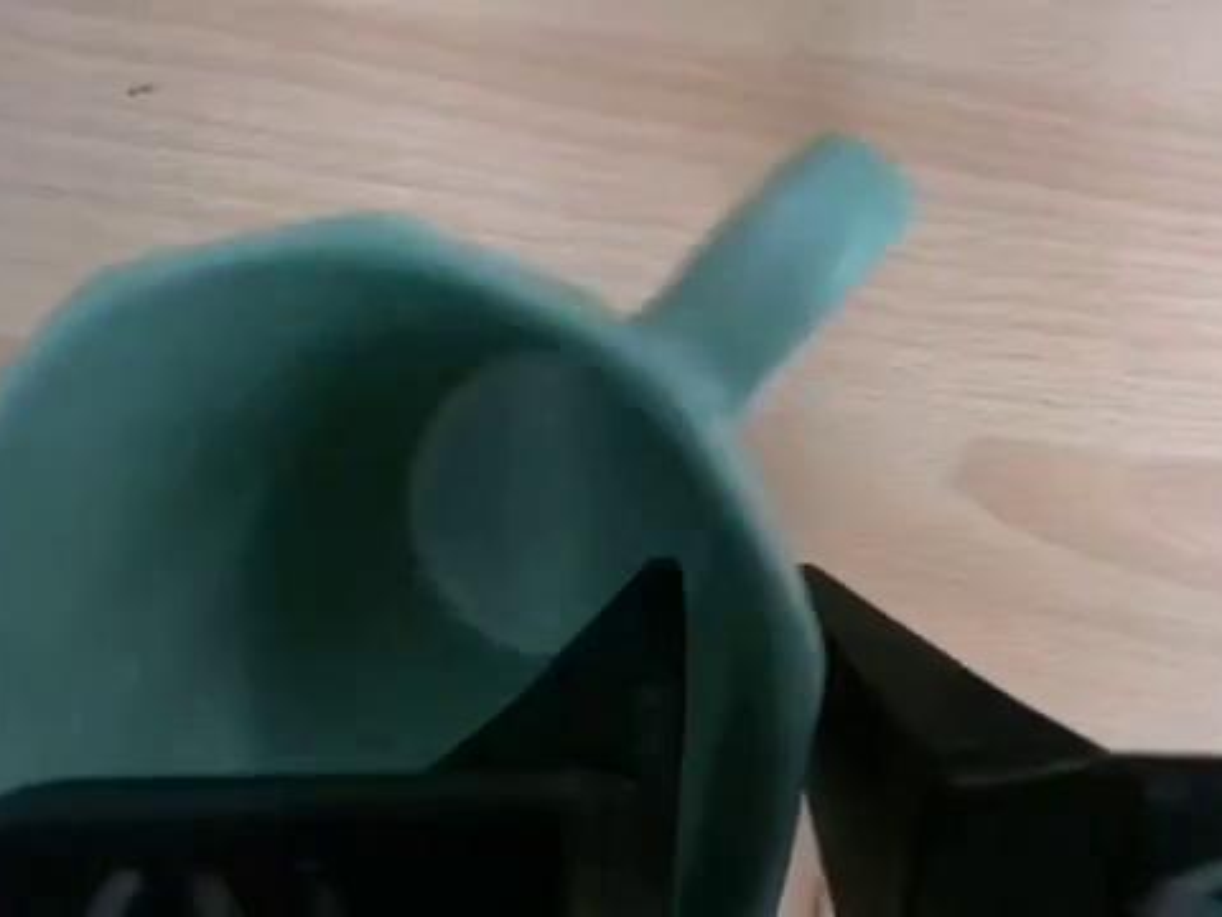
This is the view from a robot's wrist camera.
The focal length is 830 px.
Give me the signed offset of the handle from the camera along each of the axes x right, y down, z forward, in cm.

[3.2, -4.9, 18.5]

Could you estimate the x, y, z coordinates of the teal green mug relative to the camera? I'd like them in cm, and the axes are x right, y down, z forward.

[-3.9, 0.2, 17.0]

